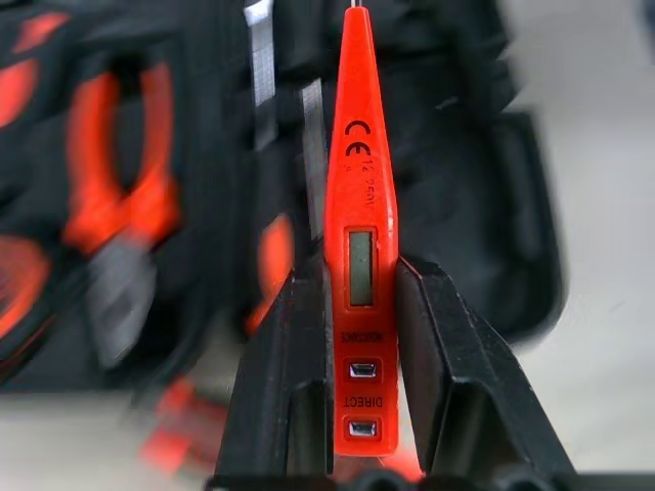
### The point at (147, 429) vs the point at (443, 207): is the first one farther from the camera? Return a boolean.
false

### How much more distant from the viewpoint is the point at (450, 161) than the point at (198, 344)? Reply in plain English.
The extra depth of the point at (450, 161) over the point at (198, 344) is 3.8 centimeters.

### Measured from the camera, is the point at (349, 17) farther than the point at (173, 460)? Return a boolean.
false

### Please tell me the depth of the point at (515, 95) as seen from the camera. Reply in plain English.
The z-distance from the camera to the point at (515, 95) is 18.1 centimeters.

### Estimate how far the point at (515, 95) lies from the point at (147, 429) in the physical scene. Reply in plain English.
Going straight from the point at (147, 429) to the point at (515, 95) covers 20.5 centimeters.

